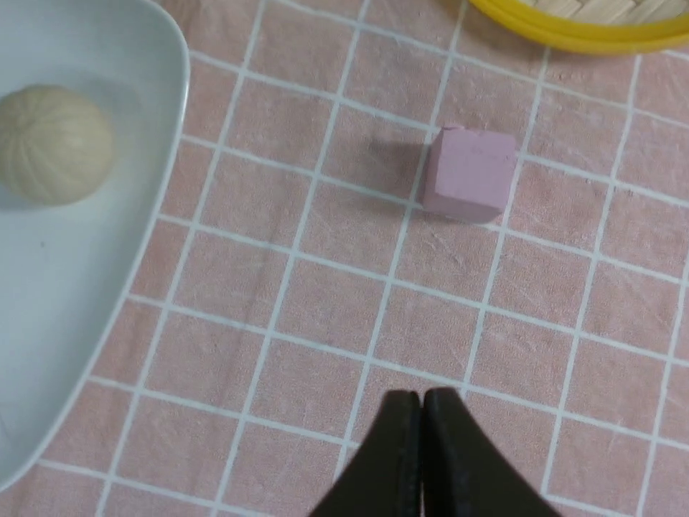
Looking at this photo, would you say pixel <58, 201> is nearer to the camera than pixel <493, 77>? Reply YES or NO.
YES
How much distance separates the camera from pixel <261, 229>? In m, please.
0.317
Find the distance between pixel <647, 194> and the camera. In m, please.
0.325
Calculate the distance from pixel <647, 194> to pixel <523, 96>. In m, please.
0.081
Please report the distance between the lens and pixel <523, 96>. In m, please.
0.330
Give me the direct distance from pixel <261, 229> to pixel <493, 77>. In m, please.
0.141
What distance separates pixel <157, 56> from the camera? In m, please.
0.310
